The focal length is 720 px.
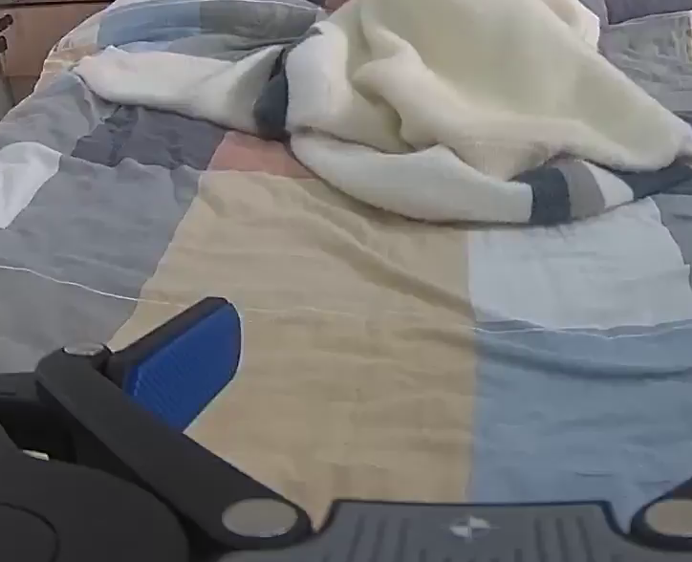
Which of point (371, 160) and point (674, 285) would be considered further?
point (371, 160)

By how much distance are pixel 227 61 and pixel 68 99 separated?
0.226 m

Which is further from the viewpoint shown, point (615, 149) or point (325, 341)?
point (615, 149)

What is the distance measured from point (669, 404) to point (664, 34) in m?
0.687

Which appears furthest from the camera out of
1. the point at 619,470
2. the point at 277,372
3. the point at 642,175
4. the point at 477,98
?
the point at 477,98

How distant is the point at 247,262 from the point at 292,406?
0.165 meters

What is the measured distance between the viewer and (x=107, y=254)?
62.1 centimetres

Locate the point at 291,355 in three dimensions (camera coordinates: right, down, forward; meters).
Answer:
(-0.040, 0.053, 0.517)

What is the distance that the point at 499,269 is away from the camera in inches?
23.04

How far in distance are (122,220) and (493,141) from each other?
0.368 metres

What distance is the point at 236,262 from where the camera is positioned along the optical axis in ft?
1.992

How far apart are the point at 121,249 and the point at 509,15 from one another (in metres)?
0.495

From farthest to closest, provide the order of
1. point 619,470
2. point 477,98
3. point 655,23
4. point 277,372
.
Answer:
point 655,23 → point 477,98 → point 277,372 → point 619,470

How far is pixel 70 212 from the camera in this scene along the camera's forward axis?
0.678m

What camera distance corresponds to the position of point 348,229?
64.1cm

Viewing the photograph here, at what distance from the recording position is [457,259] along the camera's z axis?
1.971ft

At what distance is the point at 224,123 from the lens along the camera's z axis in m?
0.827

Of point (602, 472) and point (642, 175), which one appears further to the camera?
point (642, 175)

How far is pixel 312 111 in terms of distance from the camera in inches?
30.70

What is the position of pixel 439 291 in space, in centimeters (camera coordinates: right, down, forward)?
(7.2, 0.9, 56.3)

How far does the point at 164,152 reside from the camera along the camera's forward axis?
768mm

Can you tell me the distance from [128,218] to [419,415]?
345 millimetres

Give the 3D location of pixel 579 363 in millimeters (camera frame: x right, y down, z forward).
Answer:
(162, 62, 494)
